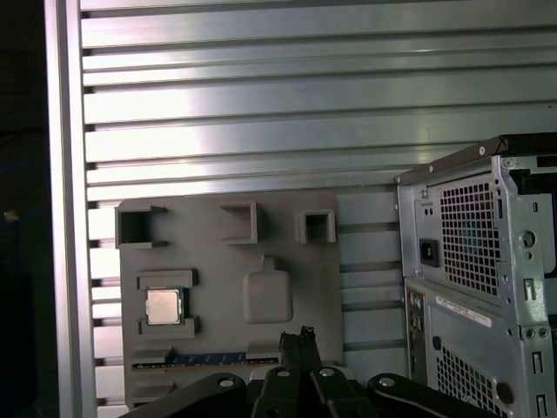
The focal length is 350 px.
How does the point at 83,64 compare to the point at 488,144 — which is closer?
the point at 488,144

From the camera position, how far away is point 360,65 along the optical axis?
359mm

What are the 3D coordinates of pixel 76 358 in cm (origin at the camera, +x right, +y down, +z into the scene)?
(-20.7, 14.8, 34.7)

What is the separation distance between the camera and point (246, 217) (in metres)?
0.345

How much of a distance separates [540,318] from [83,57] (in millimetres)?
443

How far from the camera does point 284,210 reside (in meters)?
0.347

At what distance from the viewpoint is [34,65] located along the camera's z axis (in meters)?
1.215

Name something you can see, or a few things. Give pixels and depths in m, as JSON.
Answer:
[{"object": "cpu", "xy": [163, 305], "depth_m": 0.328}]

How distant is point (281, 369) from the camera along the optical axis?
4.44 inches

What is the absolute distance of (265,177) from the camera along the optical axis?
35.3 cm

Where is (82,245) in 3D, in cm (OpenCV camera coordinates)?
(-20.1, 3.3, 34.9)

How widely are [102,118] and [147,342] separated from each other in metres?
0.232

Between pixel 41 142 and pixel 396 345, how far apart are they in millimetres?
1341

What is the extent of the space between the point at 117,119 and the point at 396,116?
29.0 cm

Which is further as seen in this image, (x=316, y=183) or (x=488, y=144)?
(x=316, y=183)

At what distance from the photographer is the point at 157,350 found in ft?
1.092

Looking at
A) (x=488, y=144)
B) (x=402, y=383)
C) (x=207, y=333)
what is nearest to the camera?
(x=402, y=383)

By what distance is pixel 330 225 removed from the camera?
0.308 m
